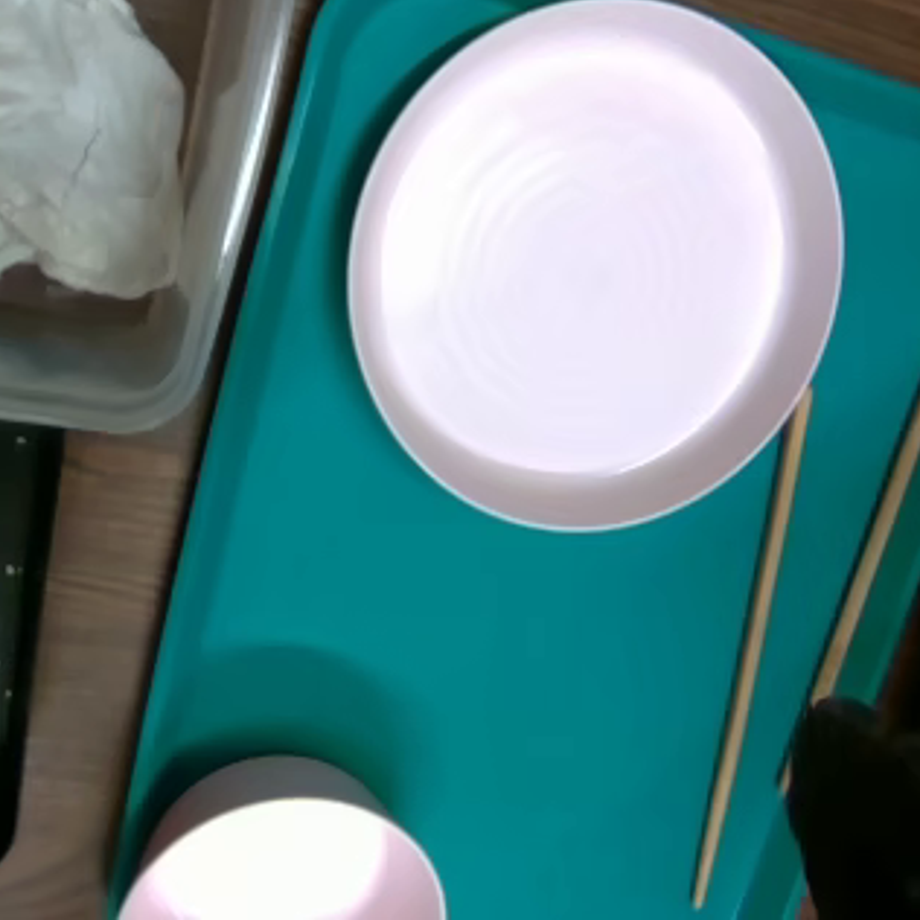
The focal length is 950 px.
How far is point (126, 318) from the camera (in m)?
0.325
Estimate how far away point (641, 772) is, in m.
0.403
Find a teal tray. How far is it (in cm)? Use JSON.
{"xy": [414, 641], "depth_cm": 37.1}
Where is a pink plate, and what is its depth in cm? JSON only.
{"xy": [595, 263], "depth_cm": 34.6}
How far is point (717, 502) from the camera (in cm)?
38.1
